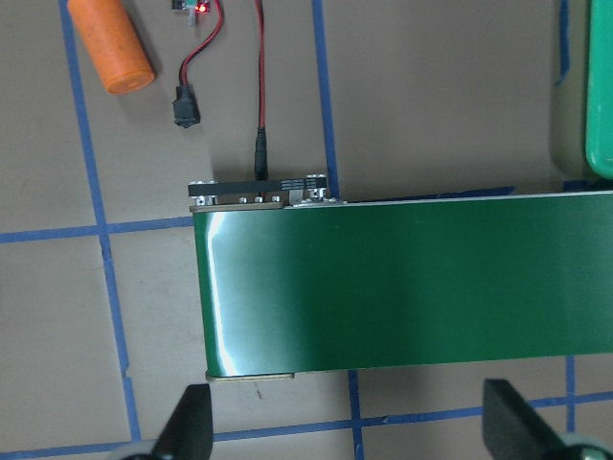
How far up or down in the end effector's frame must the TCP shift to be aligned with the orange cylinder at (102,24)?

Shift 211 millimeters up.

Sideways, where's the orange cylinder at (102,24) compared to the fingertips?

Should be 194 millimeters left.

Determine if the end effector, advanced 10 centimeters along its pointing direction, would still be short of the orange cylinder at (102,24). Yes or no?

yes

